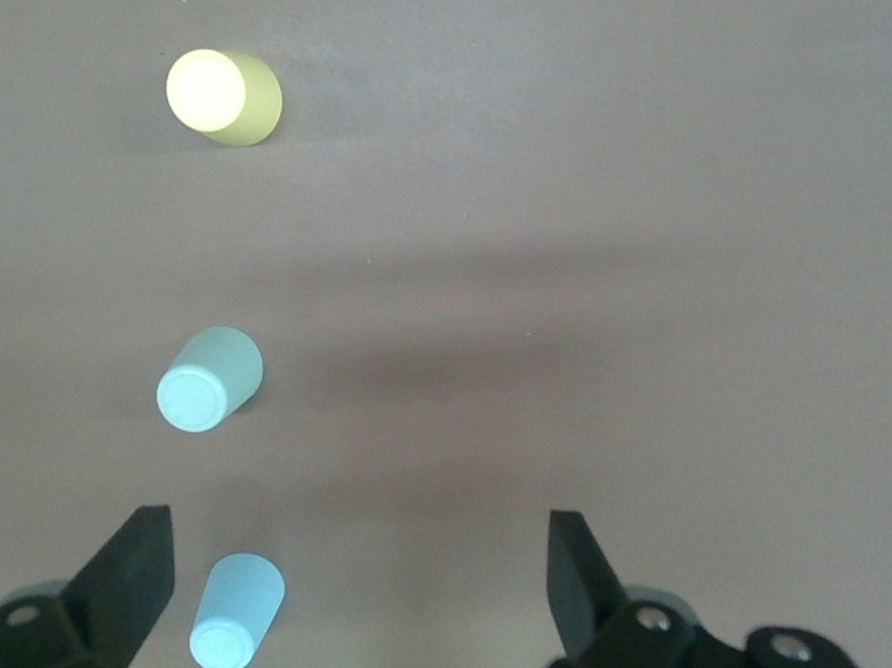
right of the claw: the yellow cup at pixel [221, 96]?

no

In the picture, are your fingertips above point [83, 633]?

Yes.

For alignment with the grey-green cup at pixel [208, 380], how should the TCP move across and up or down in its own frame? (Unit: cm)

You'd move 14.1 cm left and 4.5 cm down.

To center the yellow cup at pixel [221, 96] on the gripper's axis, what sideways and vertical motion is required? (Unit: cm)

Go 11.9 cm left and 16.4 cm up.

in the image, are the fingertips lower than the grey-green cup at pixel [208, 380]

Yes.

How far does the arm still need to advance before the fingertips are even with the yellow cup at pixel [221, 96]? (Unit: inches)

That'd be 12.2 in.

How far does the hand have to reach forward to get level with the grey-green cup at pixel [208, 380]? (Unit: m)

Roughly 0.326 m.

